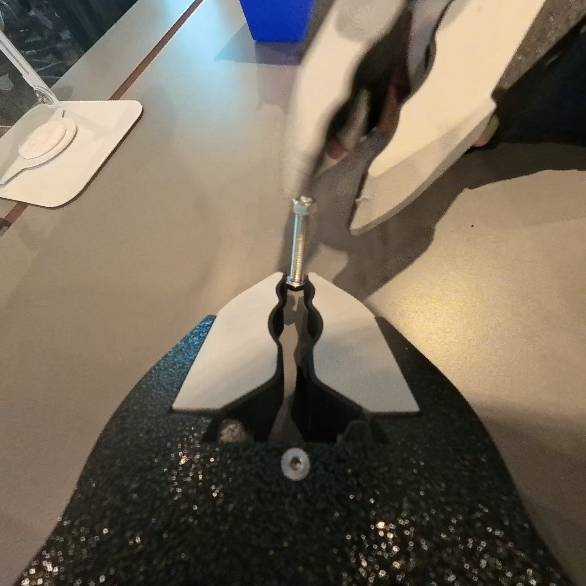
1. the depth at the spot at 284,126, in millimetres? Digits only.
236
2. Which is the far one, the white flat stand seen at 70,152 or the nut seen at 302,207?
white flat stand
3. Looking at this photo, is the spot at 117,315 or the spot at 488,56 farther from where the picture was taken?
spot at 117,315
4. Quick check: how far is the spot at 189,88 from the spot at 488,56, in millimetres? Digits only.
341
